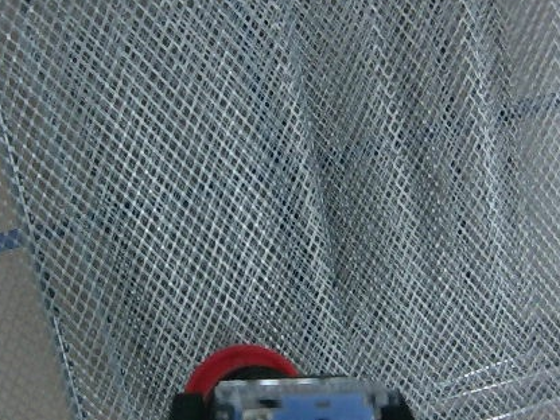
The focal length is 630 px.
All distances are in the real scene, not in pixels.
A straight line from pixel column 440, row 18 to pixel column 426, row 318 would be 15.5 centimeters long.
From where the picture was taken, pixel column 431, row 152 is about 33.1 centimeters away.
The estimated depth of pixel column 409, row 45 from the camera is 32.0 centimeters.
